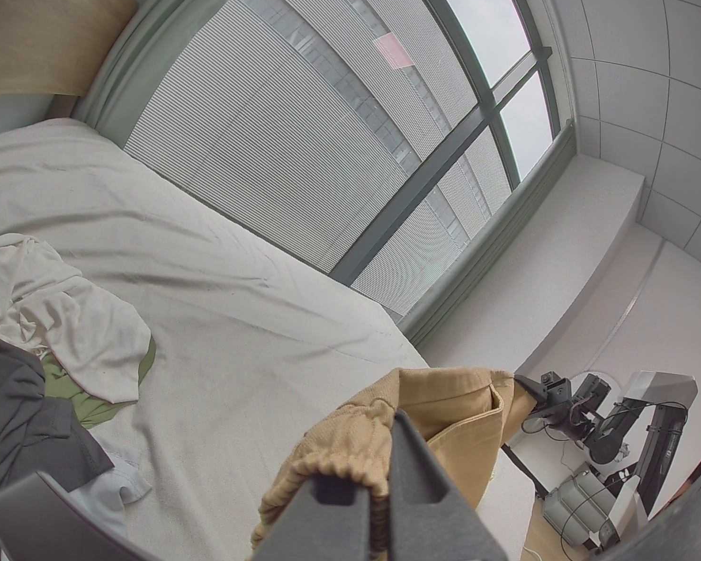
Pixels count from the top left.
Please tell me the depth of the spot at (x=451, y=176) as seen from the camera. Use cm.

147.6 cm

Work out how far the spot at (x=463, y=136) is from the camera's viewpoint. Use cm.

134.3 cm

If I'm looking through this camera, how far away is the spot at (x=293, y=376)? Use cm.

49.7 cm

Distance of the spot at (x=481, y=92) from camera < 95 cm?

no

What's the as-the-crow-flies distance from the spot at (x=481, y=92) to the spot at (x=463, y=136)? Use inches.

15.1 in

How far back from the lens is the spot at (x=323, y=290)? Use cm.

112.4 cm

